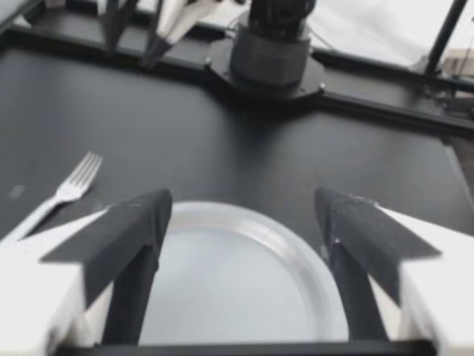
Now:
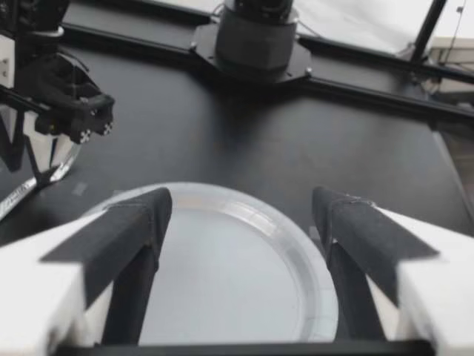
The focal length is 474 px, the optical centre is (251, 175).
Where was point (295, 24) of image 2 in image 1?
[309, 40]
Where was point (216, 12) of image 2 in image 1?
[231, 26]
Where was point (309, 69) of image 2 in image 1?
[322, 85]
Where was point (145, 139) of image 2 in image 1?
[160, 156]
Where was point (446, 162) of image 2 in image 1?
[459, 178]
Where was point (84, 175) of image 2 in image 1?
[101, 193]
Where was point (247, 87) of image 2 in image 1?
[261, 103]
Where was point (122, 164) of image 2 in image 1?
[138, 182]
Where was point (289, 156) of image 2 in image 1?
[301, 174]
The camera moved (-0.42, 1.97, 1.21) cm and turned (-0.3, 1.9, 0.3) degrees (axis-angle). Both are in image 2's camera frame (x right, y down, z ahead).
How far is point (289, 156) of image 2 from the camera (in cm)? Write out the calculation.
In image 1: (301, 174)
Lens distortion: small
Without the rotation = (301, 174) rotated by (0.3, -1.9, -0.3) degrees = (285, 171)
Disparity in y = 171 - 156 = 15 px
Pixels from centre = 171 - 175 = -4 px
Depth = (focal length × move down - pixels from centre × move ahead) / disparity = (474 × 1.97 - (-4) × 1.21) / 15 = (933.78 - (-4.84)) / 15 = 938.62 / 15 = 62.6 cm
